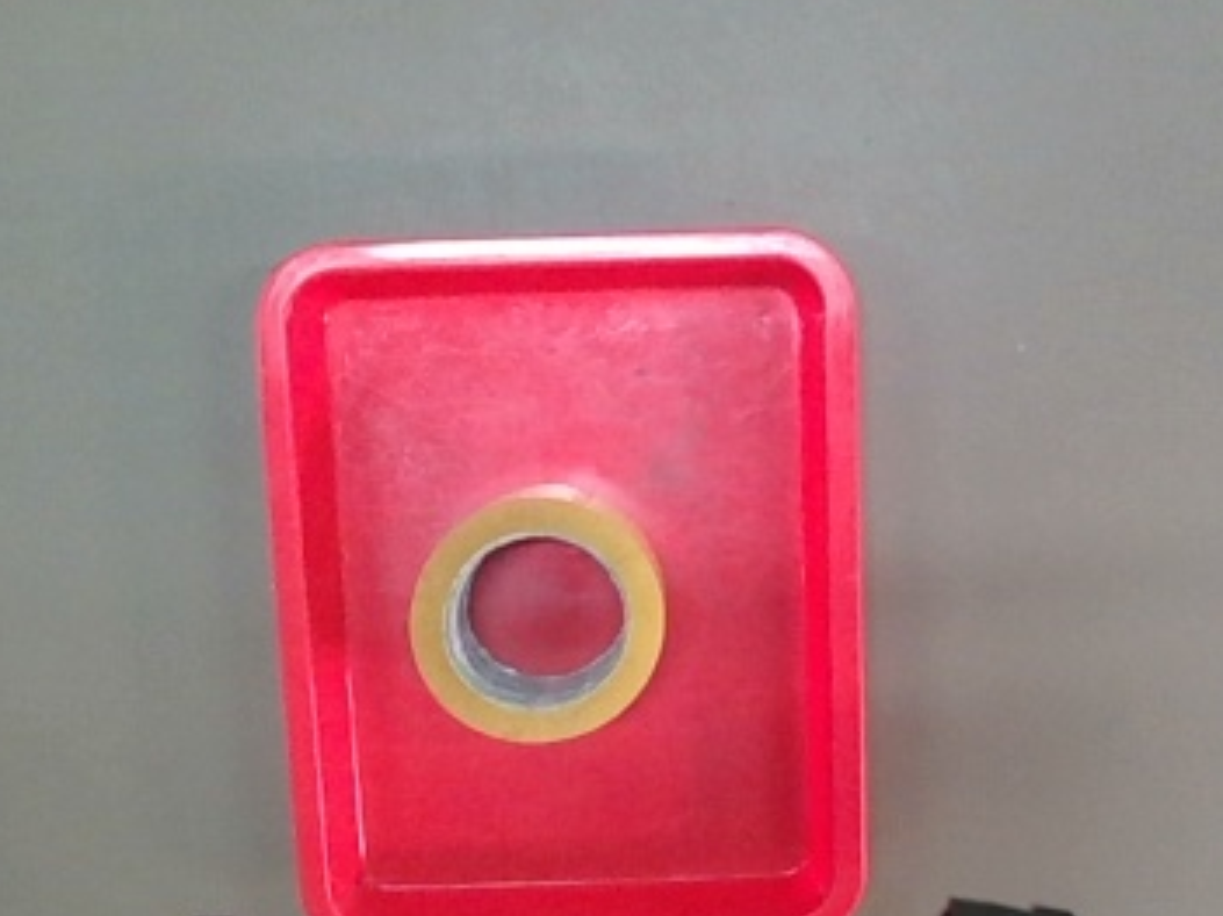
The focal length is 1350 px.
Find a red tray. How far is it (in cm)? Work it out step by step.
Pixel: (618, 395)
Endpoints: (281, 605), (859, 584)
Span in pixels = √((859 − 281)² + (605 − 584)²) = 578 px
Physical span ≈ 26.3 cm
Depth = focal length × physical span ÷ span in pixels = 1350 × 26.3 ÷ 578 = 61.4 cm
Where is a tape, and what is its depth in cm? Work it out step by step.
Pixel: (510, 701)
Endpoints: (412, 648), (659, 587)
Span in pixels = √((659 − 412)² + (648 − 587)²) = 254 px
Physical span ≈ 11.2 cm
Depth = focal length × physical span ÷ span in pixels = 1350 × 11.2 ÷ 254 = 59.5 cm
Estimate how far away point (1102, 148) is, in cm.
61.7
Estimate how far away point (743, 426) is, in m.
0.631
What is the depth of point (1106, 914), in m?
0.667
